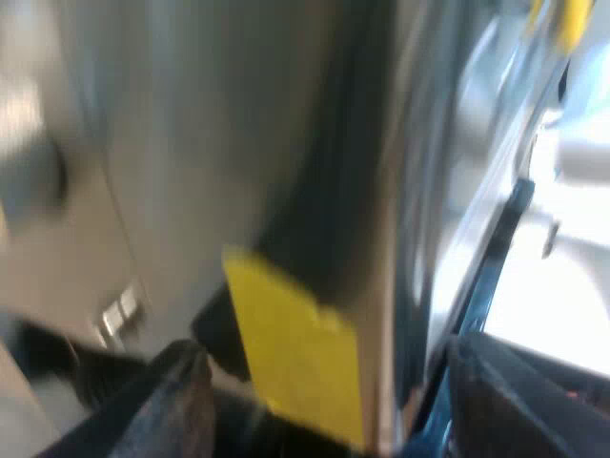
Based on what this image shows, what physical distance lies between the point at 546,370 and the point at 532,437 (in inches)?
12.64

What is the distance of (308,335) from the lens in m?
0.10

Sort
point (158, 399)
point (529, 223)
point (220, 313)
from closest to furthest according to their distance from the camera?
point (158, 399) < point (220, 313) < point (529, 223)

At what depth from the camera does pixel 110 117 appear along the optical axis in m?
0.10

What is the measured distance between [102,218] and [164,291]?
2.0 centimetres

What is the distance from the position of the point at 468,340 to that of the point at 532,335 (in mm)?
302

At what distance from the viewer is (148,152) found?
100mm

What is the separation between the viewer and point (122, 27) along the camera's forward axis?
86 mm

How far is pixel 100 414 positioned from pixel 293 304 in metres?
0.04

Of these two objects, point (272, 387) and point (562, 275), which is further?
point (562, 275)

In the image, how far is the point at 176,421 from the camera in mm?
95

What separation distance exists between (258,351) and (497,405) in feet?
0.15

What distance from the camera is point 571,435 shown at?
77mm

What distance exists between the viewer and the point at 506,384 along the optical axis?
0.301 feet

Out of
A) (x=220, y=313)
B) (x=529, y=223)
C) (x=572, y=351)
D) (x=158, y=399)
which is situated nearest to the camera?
(x=158, y=399)

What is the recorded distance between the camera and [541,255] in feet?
1.42

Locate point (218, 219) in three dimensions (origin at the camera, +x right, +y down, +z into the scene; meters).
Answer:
(-0.016, -0.004, 0.101)

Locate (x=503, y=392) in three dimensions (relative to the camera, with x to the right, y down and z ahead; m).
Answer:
(0.030, 0.023, 0.091)

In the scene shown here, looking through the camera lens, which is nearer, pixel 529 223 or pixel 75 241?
pixel 75 241

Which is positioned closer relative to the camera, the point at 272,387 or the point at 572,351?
the point at 272,387

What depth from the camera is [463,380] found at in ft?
0.36

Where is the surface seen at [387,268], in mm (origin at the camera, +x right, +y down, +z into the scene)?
(12, 4, 92)

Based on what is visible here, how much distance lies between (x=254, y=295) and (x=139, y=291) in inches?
1.40
